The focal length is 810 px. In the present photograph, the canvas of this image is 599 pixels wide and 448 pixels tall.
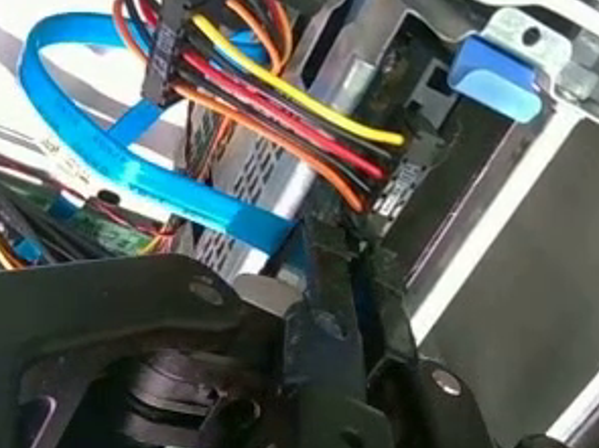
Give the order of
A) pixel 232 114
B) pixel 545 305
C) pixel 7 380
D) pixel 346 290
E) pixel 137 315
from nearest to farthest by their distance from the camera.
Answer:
pixel 7 380
pixel 137 315
pixel 346 290
pixel 232 114
pixel 545 305

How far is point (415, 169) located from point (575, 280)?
0.305ft

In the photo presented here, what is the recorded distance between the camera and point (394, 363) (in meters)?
0.130

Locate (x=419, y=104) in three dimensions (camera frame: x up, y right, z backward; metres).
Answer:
(0.023, 0.023, -0.158)

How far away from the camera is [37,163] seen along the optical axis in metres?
0.306

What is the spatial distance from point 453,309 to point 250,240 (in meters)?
0.133

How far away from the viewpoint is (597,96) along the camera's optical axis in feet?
0.517

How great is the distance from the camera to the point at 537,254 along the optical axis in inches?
9.72

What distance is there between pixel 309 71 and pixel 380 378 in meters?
0.087

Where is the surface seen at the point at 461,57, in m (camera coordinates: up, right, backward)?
(0.029, 0.029, -0.148)

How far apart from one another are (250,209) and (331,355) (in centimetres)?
5.9

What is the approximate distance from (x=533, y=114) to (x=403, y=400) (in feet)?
0.198

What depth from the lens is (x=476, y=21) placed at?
0.147 m

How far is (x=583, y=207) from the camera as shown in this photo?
23.4 cm

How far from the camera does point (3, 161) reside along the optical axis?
30.3cm

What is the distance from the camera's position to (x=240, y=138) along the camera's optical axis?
0.227 m

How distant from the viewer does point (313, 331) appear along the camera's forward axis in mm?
118

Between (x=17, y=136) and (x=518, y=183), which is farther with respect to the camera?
(x=17, y=136)

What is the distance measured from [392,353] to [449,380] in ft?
0.033

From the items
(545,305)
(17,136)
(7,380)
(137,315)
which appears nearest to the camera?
(7,380)

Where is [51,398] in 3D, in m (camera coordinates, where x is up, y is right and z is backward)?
(-0.020, -0.029, -0.092)

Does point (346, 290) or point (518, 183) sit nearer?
point (346, 290)
